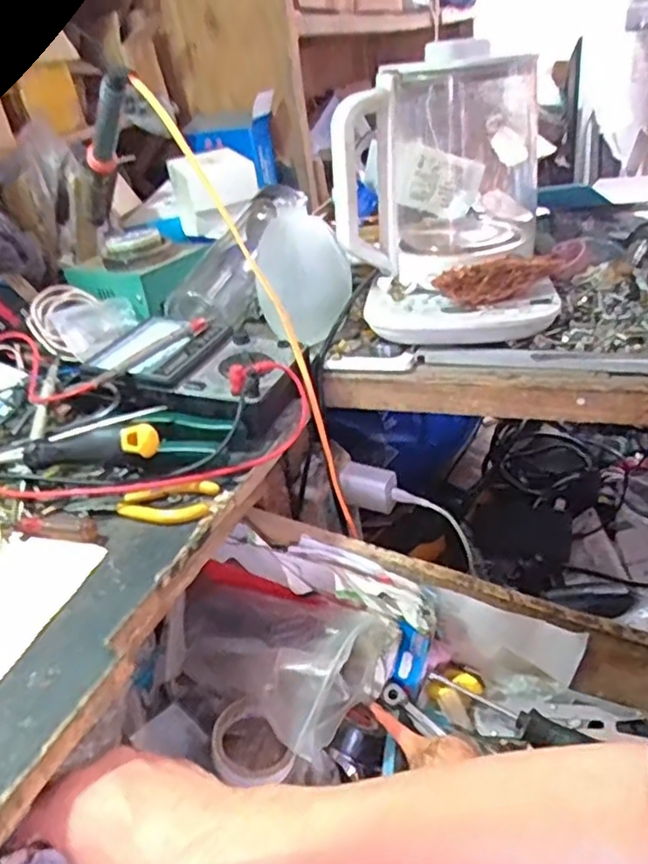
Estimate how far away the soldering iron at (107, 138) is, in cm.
60.6
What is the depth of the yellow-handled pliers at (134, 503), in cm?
46.2
